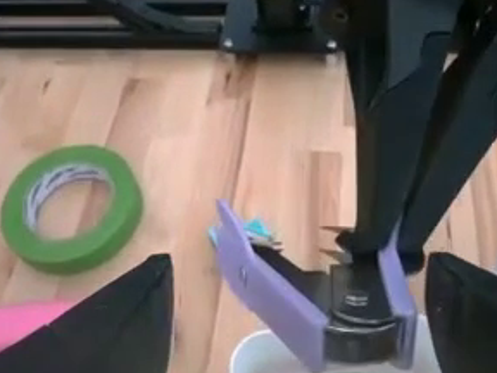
### What would the coordinates of the green tape roll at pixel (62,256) be in the camera's reference frame (x right, y down, z forward), in centimetres?
-15.6, 6.2, 45.9

### Along the camera axes (x right, y down, z forward), how far is the purple staple remover from the camera in each direction? Give signed values in centimetres.
1.5, 2.3, 9.8

